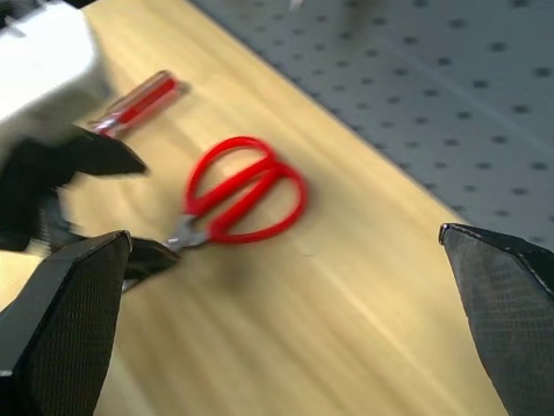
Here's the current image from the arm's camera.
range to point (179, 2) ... 48.8 cm.
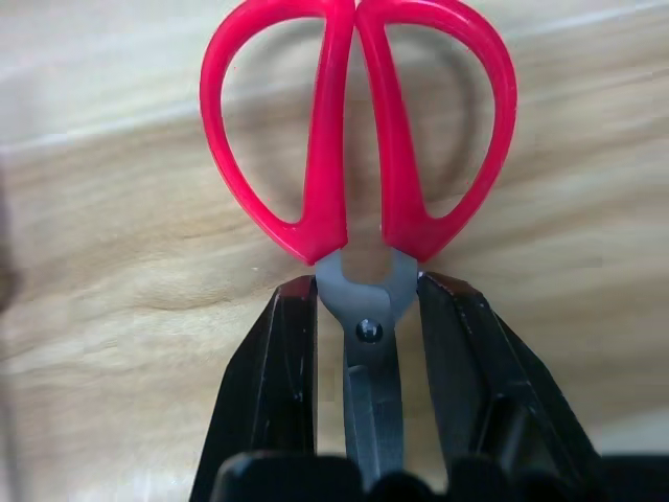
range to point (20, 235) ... 14.1 cm.
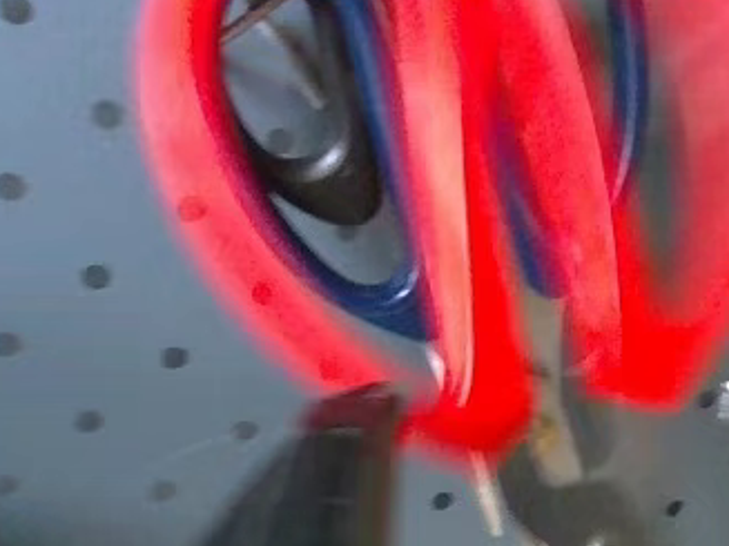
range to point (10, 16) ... 19.3 cm.
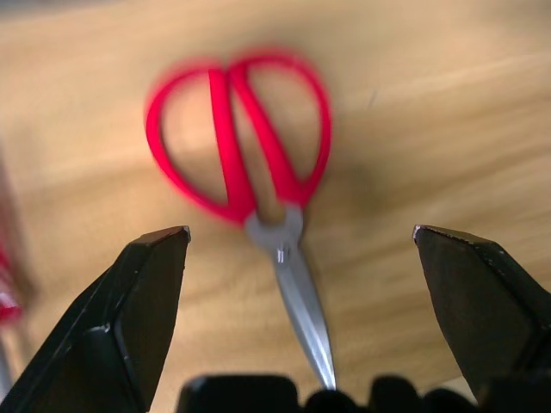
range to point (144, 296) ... 7.1 cm.
